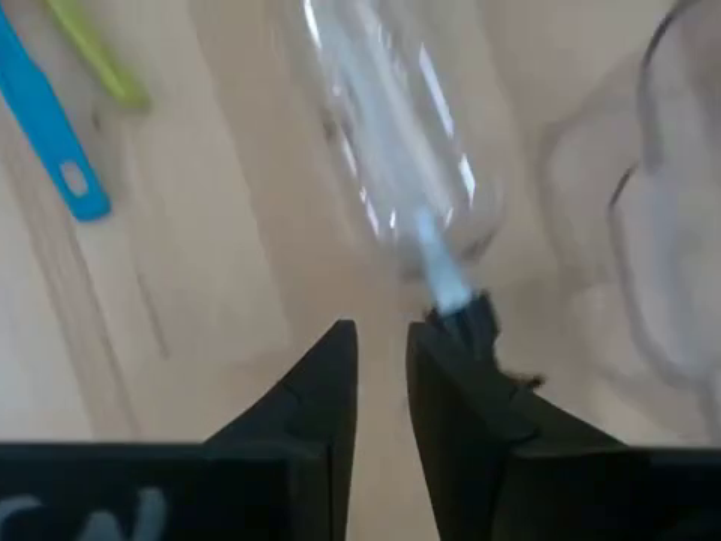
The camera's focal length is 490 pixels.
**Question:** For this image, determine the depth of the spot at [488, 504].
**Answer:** 6.7 cm

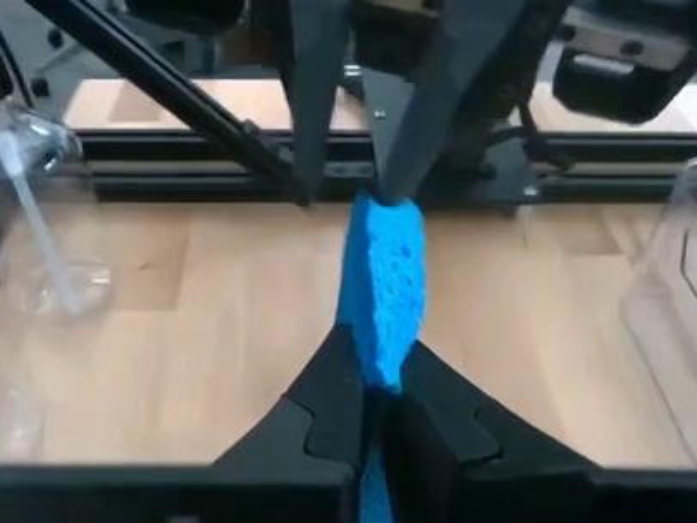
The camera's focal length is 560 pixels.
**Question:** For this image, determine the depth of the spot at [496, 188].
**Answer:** 43.7 cm

